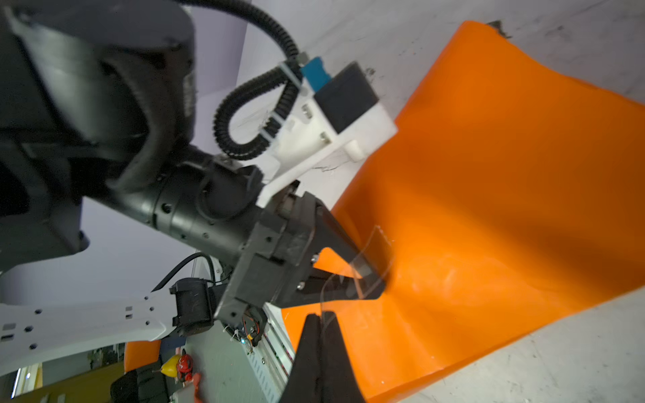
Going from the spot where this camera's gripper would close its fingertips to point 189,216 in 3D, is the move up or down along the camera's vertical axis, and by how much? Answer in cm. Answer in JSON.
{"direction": "up", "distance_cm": 3.9}

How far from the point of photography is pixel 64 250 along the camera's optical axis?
0.12m

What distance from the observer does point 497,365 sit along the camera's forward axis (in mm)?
183

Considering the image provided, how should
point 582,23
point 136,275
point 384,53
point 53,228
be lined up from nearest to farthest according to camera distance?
point 53,228, point 582,23, point 384,53, point 136,275

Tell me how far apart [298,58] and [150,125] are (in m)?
0.08

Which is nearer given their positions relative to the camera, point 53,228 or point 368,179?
point 53,228

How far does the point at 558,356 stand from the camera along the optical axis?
15.9 centimetres

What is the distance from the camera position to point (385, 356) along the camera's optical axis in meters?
0.17

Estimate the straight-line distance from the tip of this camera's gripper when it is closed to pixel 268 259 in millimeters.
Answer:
36

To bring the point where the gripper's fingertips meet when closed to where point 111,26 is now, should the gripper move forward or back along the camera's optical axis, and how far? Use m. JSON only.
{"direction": "back", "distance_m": 0.018}

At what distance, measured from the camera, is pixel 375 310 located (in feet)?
0.58

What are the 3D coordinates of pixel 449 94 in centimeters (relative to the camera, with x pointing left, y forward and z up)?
(-8.3, 14.4, 6.0)

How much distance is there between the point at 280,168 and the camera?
138 millimetres

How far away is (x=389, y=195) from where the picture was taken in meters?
0.17

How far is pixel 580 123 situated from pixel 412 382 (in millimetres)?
168

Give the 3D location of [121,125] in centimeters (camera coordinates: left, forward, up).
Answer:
(7.8, 9.0, 2.6)

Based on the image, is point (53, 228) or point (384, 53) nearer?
point (53, 228)

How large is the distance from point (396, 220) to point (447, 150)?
0.06 meters

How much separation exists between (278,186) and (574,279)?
14.7cm

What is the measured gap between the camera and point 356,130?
0.420ft

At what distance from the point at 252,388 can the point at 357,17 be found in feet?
2.04

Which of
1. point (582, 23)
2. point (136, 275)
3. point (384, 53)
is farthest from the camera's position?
point (136, 275)

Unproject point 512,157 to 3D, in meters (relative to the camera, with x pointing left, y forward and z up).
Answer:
(-0.105, 0.123, 0.019)

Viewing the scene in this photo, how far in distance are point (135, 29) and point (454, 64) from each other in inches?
6.48

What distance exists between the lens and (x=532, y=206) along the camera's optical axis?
118 millimetres

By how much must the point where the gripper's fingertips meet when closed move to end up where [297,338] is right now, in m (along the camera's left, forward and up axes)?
(0.021, 0.139, -0.088)

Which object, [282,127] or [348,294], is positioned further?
[348,294]
